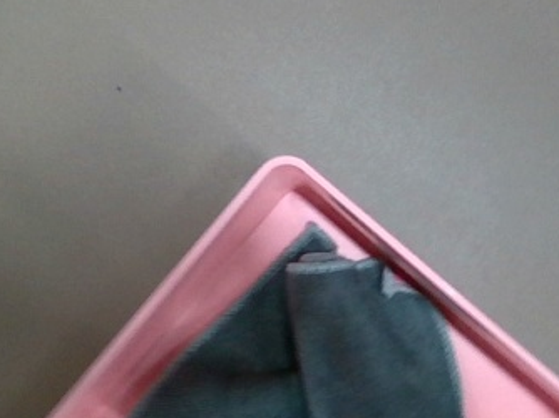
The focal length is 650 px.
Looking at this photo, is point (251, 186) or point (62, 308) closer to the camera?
point (251, 186)

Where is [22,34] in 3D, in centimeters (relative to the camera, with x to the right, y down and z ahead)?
(-15.3, -10.4, 39.5)

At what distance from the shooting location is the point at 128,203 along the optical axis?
392mm

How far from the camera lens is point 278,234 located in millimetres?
385

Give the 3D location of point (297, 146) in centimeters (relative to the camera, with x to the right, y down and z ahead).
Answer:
(1.1, -3.7, 38.4)

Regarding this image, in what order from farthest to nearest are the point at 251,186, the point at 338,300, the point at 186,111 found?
the point at 186,111 > the point at 338,300 > the point at 251,186

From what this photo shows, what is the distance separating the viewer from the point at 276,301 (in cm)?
37.5

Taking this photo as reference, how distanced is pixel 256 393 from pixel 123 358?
3.20 inches

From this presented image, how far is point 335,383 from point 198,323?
0.294 ft

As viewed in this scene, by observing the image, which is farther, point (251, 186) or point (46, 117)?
point (46, 117)

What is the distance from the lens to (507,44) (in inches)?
14.73

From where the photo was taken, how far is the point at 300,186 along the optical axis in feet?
1.215

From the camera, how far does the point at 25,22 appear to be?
395mm

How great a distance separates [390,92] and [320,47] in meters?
0.049

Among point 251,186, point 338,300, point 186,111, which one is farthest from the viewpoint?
point 186,111

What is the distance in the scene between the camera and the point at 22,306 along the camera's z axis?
1.304 feet

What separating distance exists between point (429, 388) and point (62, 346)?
21.9 centimetres

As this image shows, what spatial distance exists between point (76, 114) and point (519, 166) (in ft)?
0.869

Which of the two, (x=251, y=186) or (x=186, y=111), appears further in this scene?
(x=186, y=111)

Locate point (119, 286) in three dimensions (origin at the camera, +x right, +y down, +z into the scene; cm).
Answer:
(-9.5, 4.7, 39.3)

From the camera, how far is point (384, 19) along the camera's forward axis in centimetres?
37.9

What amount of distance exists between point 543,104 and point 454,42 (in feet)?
0.209

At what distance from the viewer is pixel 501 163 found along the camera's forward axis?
37.6 cm
